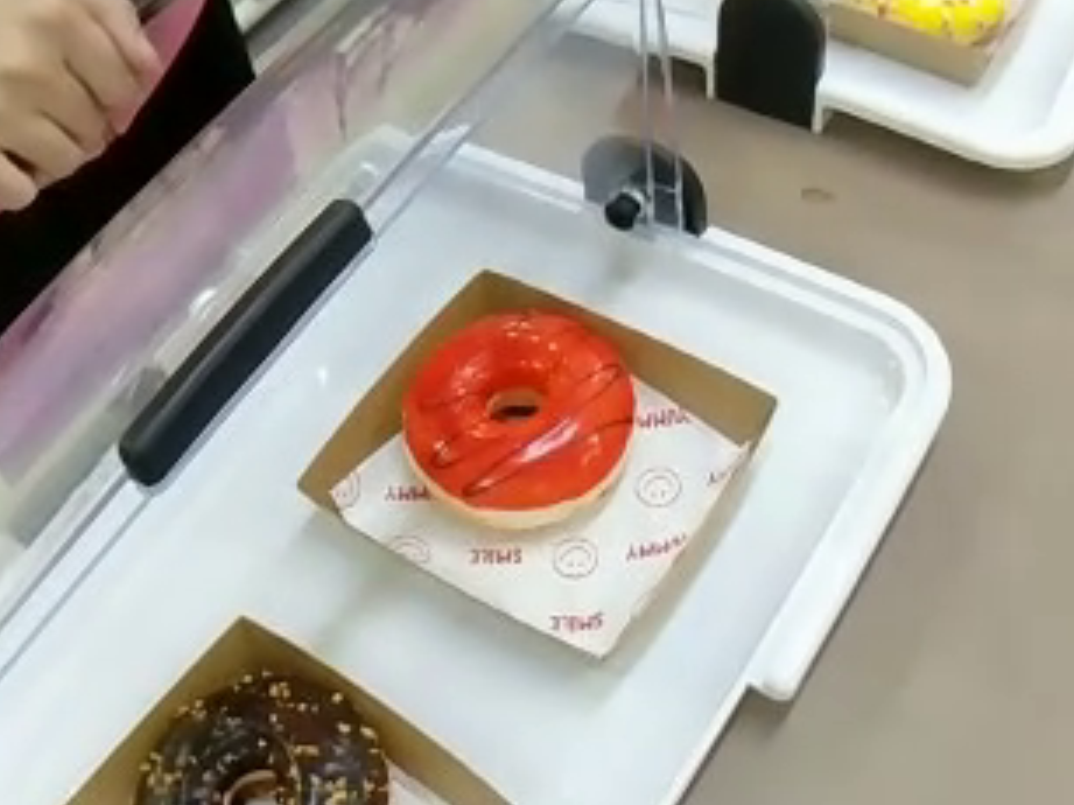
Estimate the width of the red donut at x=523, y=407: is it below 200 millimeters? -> yes
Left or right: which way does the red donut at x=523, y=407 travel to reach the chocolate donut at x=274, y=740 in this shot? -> left
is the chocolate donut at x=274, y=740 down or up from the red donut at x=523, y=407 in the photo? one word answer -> down
